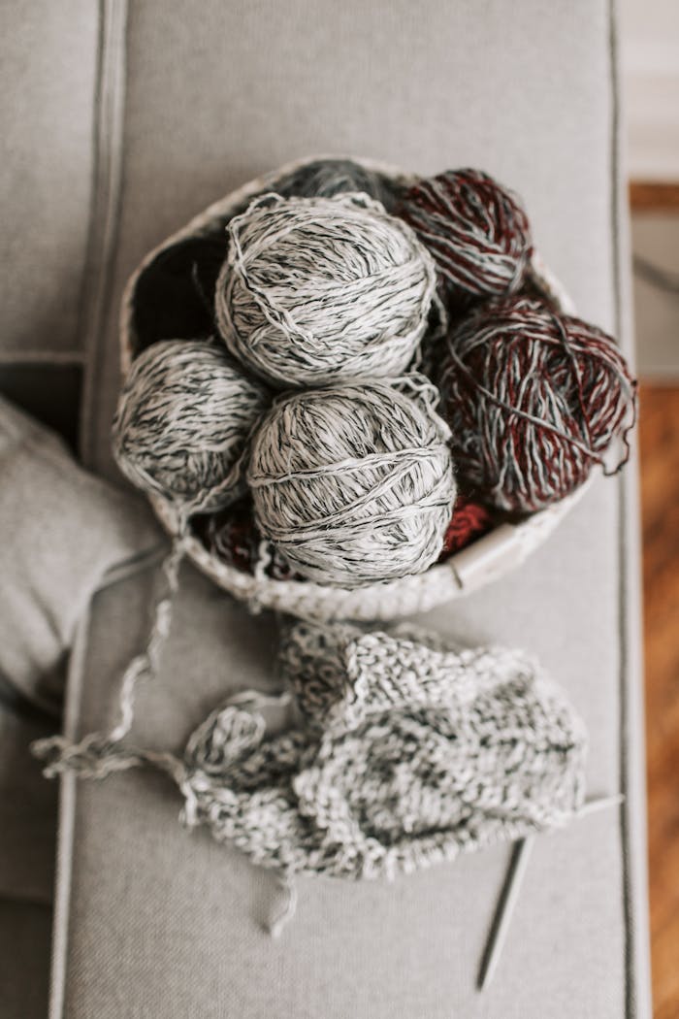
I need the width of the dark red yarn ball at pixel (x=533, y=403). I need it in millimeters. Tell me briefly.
Best guess: 100 millimetres.

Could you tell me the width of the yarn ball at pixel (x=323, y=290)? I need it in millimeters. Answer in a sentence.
It's about 100 millimetres across.

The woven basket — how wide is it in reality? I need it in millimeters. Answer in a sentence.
That'd be about 230 millimetres.

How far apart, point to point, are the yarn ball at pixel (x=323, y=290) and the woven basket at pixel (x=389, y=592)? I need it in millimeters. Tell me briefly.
154 millimetres or so.

